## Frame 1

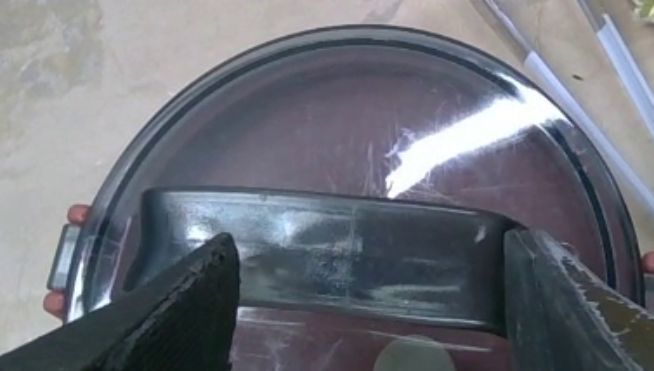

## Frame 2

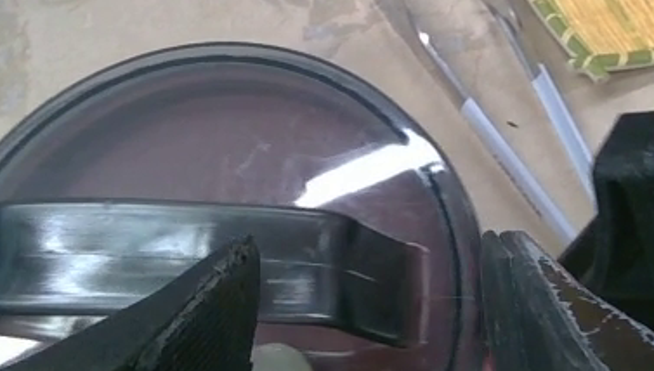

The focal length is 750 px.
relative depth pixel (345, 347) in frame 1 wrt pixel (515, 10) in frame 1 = -210 mm
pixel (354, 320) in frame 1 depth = 152 mm
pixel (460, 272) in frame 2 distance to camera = 183 mm
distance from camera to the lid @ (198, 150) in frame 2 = 204 mm
